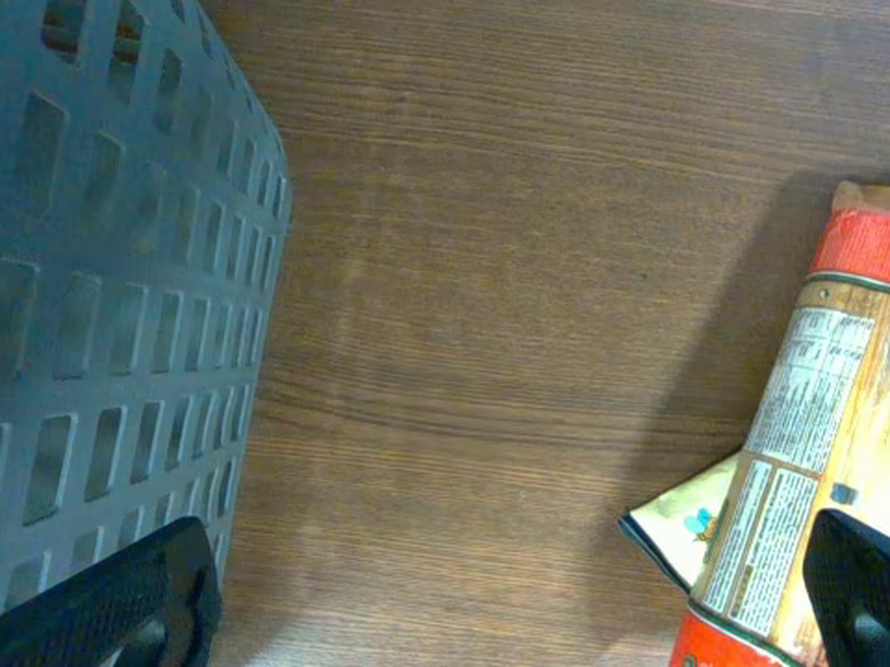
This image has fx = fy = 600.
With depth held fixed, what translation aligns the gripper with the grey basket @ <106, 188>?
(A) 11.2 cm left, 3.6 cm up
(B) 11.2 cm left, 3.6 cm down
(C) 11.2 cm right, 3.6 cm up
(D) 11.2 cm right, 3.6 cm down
A
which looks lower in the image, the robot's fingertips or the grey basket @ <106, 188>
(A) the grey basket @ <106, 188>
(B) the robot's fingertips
B
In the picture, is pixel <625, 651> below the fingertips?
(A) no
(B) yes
B
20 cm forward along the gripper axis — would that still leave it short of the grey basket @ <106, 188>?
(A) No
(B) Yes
A
